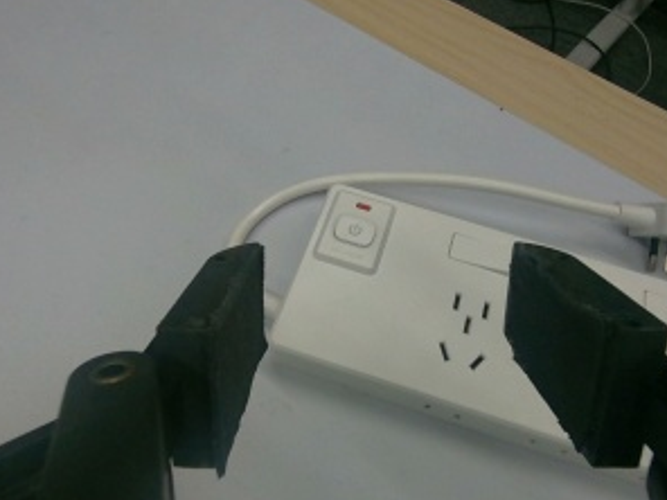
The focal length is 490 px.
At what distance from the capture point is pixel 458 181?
0.241m

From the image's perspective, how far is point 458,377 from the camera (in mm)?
194

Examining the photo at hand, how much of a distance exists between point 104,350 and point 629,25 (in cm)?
168.7

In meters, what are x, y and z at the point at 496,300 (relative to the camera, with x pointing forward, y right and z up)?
(0.210, 0.071, -0.022)

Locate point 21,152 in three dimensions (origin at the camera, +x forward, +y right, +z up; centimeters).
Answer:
(26.9, -17.0, 5.4)

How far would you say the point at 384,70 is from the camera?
309 millimetres

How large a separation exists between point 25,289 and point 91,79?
13.7 cm

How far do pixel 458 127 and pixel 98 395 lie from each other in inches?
10.49

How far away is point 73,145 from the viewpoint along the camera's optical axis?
272mm

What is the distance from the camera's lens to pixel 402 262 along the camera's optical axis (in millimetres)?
217

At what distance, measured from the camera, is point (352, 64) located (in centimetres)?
31.1

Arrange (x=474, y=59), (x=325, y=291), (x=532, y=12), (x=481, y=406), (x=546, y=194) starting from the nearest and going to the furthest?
1. (x=481, y=406)
2. (x=325, y=291)
3. (x=546, y=194)
4. (x=474, y=59)
5. (x=532, y=12)

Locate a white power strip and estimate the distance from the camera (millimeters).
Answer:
[463, 318], 206 millimeters

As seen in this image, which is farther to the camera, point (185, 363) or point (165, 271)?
point (165, 271)

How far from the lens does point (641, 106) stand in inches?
13.09

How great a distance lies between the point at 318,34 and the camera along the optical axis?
32.2 cm

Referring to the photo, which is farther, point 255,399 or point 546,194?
point 546,194

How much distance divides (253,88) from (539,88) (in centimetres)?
19.4
